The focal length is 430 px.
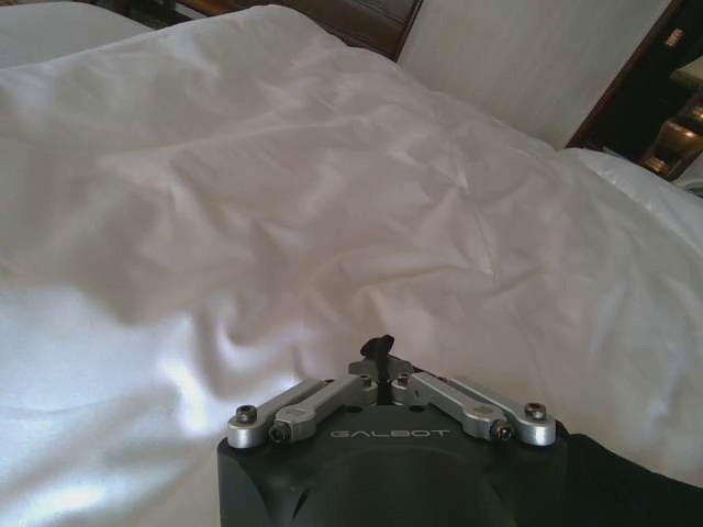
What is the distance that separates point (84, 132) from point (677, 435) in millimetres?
528

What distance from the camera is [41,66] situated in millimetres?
352

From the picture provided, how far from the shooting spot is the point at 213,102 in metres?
0.483

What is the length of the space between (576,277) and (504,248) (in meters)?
0.108

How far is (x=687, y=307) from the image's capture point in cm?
62.8

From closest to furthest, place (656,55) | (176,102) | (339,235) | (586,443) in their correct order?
(586,443) → (339,235) → (176,102) → (656,55)

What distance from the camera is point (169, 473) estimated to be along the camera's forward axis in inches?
7.03

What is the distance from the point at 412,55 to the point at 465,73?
40.9 cm

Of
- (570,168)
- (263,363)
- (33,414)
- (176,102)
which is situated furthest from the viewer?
(570,168)

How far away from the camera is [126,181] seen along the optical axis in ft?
0.942

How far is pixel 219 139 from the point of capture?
1.308ft

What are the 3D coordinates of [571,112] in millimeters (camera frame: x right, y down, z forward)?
(1663, -1197, 3290)

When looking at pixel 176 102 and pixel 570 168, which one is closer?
pixel 176 102

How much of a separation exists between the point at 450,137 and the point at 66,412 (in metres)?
0.779

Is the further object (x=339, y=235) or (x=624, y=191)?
(x=624, y=191)

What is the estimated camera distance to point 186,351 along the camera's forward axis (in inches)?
8.41

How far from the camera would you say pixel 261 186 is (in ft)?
1.214

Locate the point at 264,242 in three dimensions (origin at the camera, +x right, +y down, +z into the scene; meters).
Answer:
(-0.063, -0.019, 0.306)

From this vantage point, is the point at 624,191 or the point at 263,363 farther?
the point at 624,191

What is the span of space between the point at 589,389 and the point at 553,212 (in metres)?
0.439

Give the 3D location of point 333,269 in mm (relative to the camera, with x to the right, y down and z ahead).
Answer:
(-16, 0, 331)

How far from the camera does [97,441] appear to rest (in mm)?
174

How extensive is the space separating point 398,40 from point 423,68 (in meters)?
0.571
